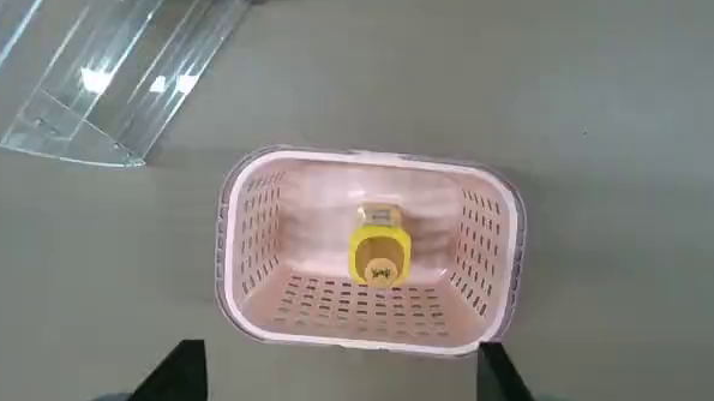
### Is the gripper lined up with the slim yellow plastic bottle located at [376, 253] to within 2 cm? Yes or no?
No

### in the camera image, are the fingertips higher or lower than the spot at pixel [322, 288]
Lower

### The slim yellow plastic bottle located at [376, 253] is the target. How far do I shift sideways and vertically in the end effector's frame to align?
1.0 cm to the right / 3.7 cm down

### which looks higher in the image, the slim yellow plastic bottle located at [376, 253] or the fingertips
The slim yellow plastic bottle located at [376, 253]

